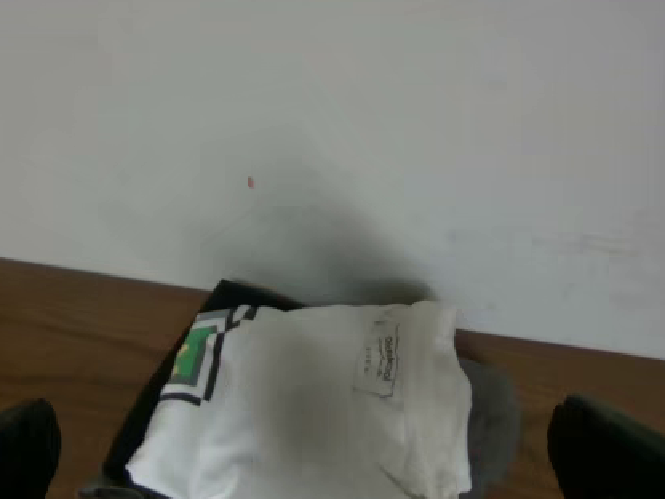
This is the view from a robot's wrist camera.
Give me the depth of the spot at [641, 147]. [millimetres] It's about 359 millimetres away.
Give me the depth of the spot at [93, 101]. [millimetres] It's about 393 millimetres away.
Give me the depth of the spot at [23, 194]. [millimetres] It's about 492 millimetres away.
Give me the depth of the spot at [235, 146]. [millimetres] It's about 410 millimetres away.
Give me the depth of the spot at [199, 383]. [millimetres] It's about 366 millimetres away.
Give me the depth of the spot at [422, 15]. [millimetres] It's about 311 millimetres away.
